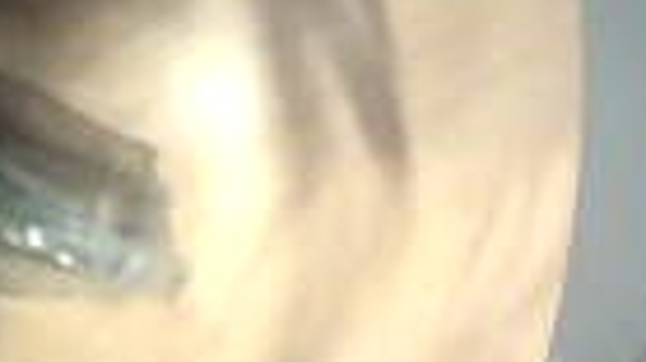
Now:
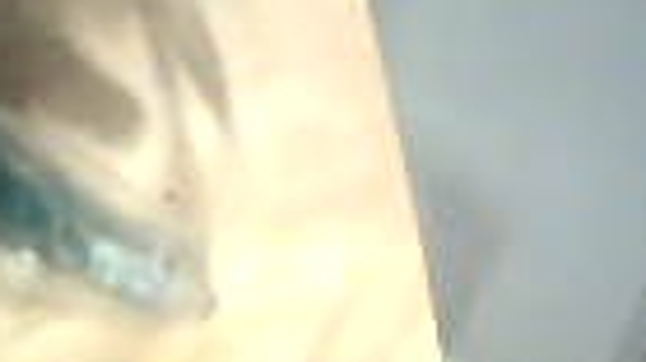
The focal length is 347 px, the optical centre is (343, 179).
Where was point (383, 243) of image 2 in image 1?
[548, 237]
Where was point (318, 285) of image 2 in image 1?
[459, 316]
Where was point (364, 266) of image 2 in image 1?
[520, 275]
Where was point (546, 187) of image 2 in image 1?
[614, 135]
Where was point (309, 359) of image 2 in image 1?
out of view
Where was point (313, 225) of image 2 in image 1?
[475, 225]
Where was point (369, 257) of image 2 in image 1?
[529, 260]
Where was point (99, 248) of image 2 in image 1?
moved
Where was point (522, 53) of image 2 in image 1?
out of view
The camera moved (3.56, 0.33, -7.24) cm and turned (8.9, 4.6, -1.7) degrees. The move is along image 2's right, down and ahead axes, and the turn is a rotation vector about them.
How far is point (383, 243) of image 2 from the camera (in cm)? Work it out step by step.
Match in image 1: (548, 237)
Lens distortion: too large to triangulate
Depth by eye: about 17.2 cm
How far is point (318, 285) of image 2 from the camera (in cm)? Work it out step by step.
Match in image 1: (459, 316)
Lens distortion: too large to triangulate
Depth by eye: about 15.8 cm
